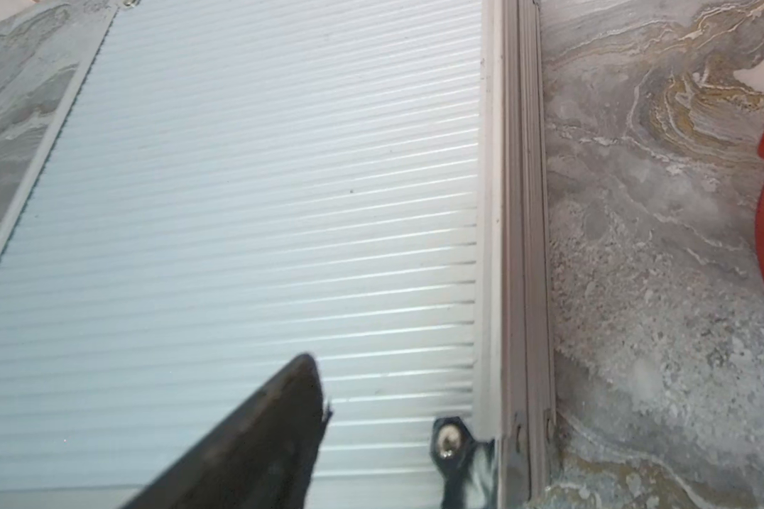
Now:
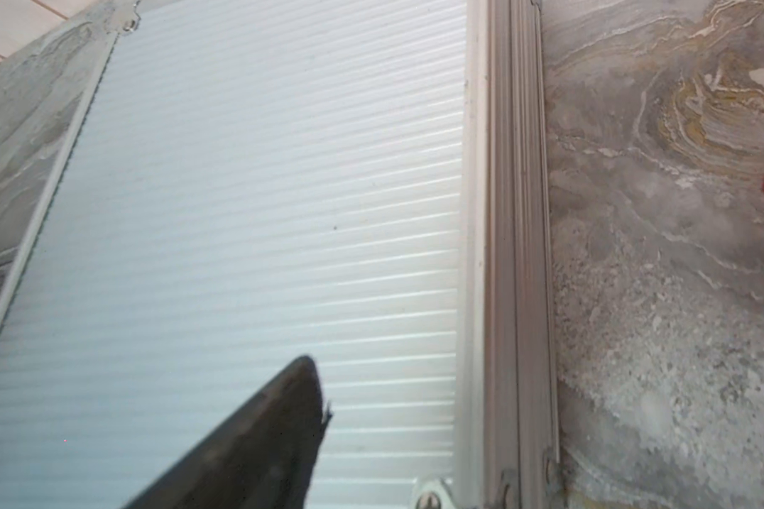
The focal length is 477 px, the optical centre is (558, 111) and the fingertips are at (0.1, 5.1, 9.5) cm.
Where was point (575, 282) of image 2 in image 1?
[571, 260]
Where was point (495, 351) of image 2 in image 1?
[510, 302]
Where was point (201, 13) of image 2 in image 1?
out of view
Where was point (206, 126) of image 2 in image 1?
[214, 98]
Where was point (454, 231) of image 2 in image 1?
[471, 192]
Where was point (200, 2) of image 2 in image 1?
out of view
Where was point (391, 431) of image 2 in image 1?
[410, 374]
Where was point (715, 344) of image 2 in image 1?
[702, 314]
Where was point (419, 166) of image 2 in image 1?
[437, 135]
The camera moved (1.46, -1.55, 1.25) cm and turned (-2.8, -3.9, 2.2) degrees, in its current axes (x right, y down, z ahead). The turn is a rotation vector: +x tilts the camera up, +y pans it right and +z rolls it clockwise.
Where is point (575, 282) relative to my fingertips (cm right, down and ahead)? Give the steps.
In image 1: (571, 260)
Lens distortion: small
With the camera's turn undone = (571, 260) rotated by (2.8, 3.9, -2.2) degrees = (608, 234)
Shift in y = 234 − 282 = -48 px
Pixels from centre = 234 − 111 = 123 px
Depth = (focal length × move down − pixels from centre × move ahead) / shift = (477 × (-1.55) − 123 × 1.25) / (-48) = (-739.35 − 153.75) / (-48) = -893.1 / (-48) = 18.6 cm
Right of the camera ≈ 0.6 cm
Down from the camera ≈ 6.3 cm
From the fingertips = (right, down, depth) − fingertips = (0.6, 6.3, 18.6) − (0.1, 5.1, 9.5) = (0.5, 1.2, 9.1) cm
Between the fingers? no
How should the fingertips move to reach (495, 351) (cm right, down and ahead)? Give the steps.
In image 1: (510, 302)
Lens distortion: small
With the camera's turn undone = (510, 302) rotated by (2.8, 3.9, -2.2) degrees = (550, 276)
Shift in y = 276 − 351 = -75 px
Pixels from centre = 276 − 111 = 165 px
Depth = (focal length × move down − pixels from centre × move ahead) / shift = (477 × (-1.55) − 165 × 1.25) / (-75) = (-739.35 − 206.25) / (-75) = -945.6 / (-75) = 12.6 cm
Right of the camera ≈ -1.7 cm
Down from the camera ≈ 5.9 cm
From the fingertips = (right, down, depth) − fingertips = (-1.7, 5.9, 12.6) − (0.1, 5.1, 9.5) = (-1.8, 0.8, 3.1) cm
Between the fingers? no
